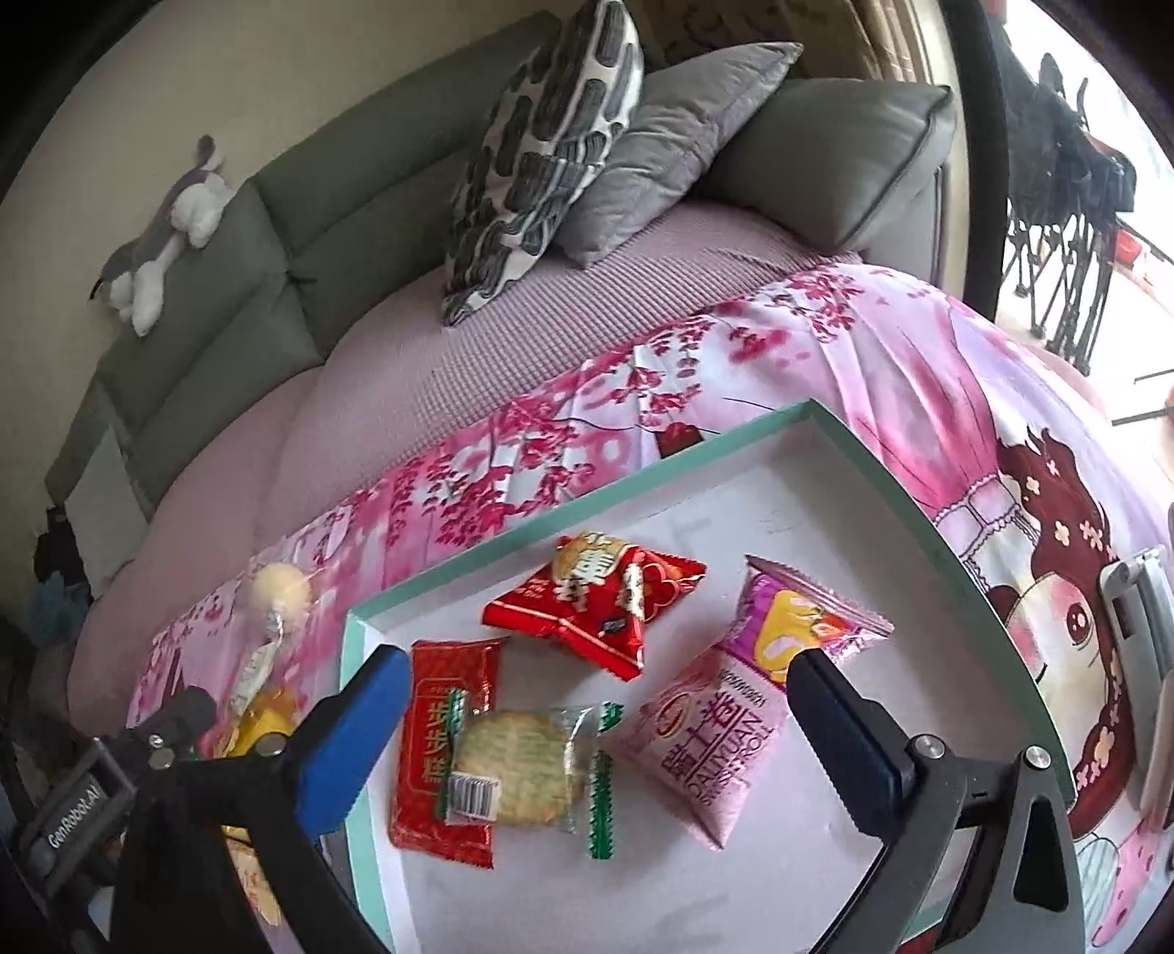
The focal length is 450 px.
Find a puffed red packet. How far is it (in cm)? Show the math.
Pixel: (594, 609)
Edges: (571, 650), (616, 538)
Size in pixels = √((616 − 571)² + (650 − 538)²) = 121 px
Physical size ≈ 4.7 cm
Distance = focal length × physical size ÷ size in pixels = 450 × 4.7 ÷ 121 = 17.5 cm
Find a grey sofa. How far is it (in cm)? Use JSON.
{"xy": [352, 197], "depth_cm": 66.0}
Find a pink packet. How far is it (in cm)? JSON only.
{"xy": [742, 726], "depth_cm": 12.8}
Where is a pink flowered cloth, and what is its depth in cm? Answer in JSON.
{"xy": [916, 382], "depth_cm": 22.1}
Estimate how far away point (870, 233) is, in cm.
32.9
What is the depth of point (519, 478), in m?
0.29
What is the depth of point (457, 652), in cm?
21.4
